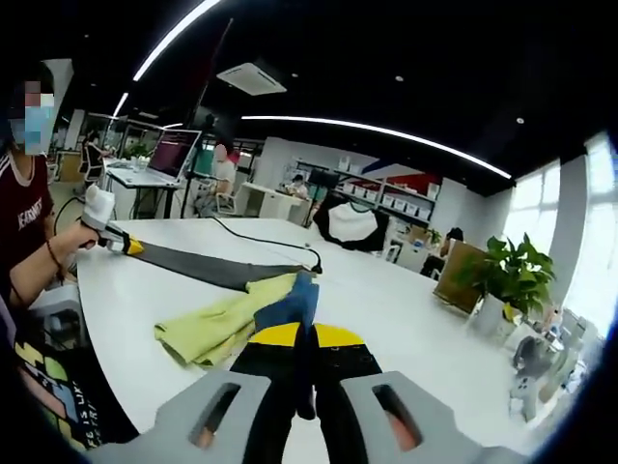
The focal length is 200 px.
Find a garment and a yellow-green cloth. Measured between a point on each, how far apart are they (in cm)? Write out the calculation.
Garment: pixel (349, 222), depth ≈ 124.3 cm
Yellow-green cloth: pixel (200, 337), depth ≈ 21.3 cm
Offset in the image plane ≈ 44.3 cm
Depth offset = 124.3 − 21.3 = 103.0 cm
Straight-line distance = √(offset in the image plane² + depth offset²) = √(44.3² + 103.0²) = 112.1 cm
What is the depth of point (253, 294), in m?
0.365
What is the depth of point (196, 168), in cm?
176.0
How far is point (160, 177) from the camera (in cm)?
72.7
